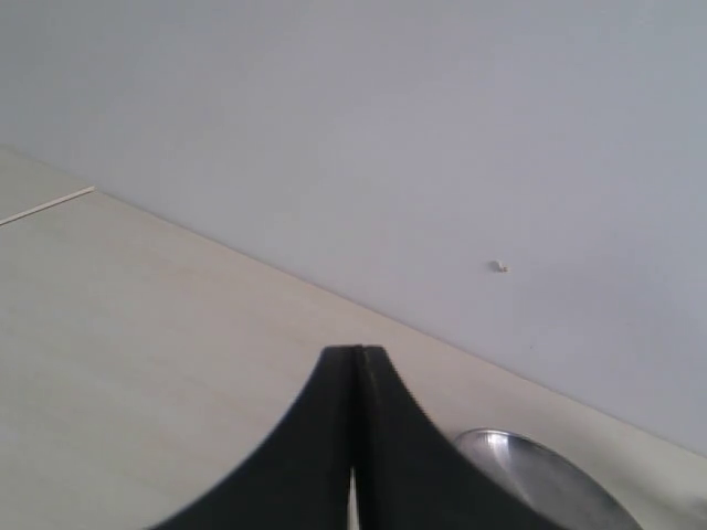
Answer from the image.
Which is the far one, the surface at <554, 426> or the surface at <233, 430>?
[A] the surface at <554, 426>
[B] the surface at <233, 430>

[A] the surface at <554, 426>

So how far away from us is the surface at <590, 466> in this picture?
[A] 176 mm
[B] 264 mm
[C] 596 mm
[D] 396 mm

[C] 596 mm

distance camera the surface at <266, 52>
[A] 1207 mm
[B] 627 mm
[C] 326 mm
[D] 169 mm

[B] 627 mm

Please tell me the depth of the surface at <389, 289> as seen from the camera.
[A] 235 mm
[B] 719 mm
[C] 134 mm
[D] 411 mm

[B] 719 mm

The surface at <233, 430> to the surface at <590, 466>, how far?
[A] 102 mm
[B] 254 mm
[C] 161 mm
[D] 401 mm

[D] 401 mm

I'd like the distance from the camera to the surface at <441, 158>.
[A] 1203 mm
[B] 649 mm

[B] 649 mm

Determine the distance from the surface at <266, 52> to the surface at <583, 192>.
[A] 661 mm
[B] 405 mm
[C] 152 mm
[D] 248 mm

[B] 405 mm

Find the distance between the surface at <583, 192> and the camera.
[A] 390 mm
[B] 646 mm
[C] 235 mm
[D] 142 mm

[B] 646 mm

